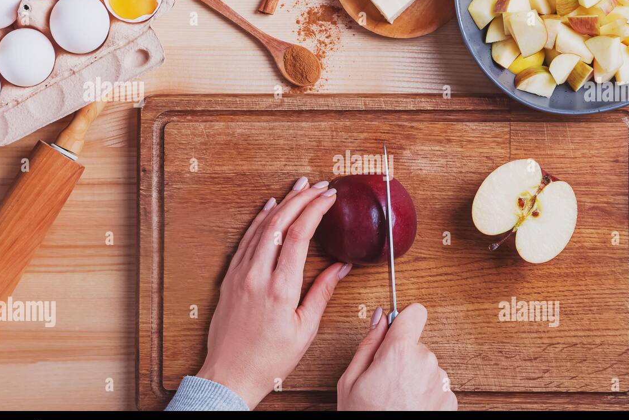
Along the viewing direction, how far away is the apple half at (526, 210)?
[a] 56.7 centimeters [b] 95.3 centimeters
[a] 56.7 centimeters

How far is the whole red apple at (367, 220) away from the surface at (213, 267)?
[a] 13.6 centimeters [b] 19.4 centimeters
[a] 13.6 centimeters

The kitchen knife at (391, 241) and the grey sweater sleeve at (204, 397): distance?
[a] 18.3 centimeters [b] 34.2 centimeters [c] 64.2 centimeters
[a] 18.3 centimeters

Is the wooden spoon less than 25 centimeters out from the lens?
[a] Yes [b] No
[b] No

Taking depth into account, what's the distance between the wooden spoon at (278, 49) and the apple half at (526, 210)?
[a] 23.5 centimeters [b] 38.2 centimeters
[a] 23.5 centimeters

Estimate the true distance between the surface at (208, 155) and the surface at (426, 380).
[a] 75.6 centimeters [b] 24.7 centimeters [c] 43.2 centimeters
[b] 24.7 centimeters

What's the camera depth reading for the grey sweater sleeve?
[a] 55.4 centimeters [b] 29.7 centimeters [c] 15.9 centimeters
[a] 55.4 centimeters

